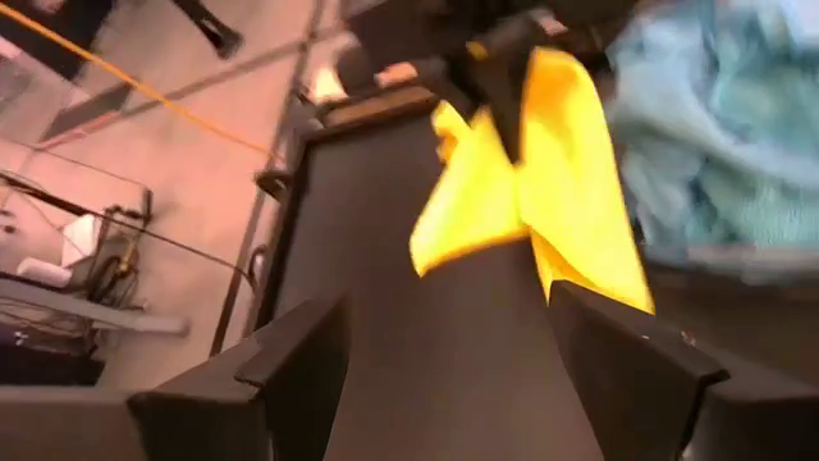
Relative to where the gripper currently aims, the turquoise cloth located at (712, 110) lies 20 centimeters to the right and 4 centimeters up.
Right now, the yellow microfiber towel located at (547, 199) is 18 centimeters from the gripper tips.
